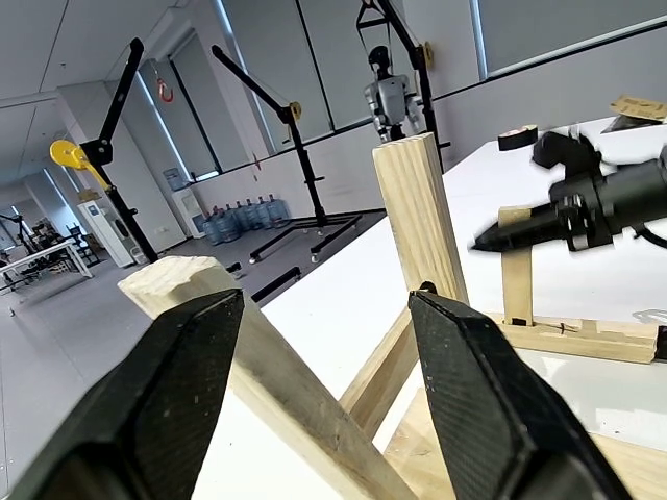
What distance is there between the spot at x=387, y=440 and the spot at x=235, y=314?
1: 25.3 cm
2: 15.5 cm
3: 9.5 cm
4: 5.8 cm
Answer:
1
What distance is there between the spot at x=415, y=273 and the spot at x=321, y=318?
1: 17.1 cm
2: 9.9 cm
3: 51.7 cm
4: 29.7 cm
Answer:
4
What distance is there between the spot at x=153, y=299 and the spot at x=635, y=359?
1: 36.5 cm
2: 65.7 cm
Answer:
1
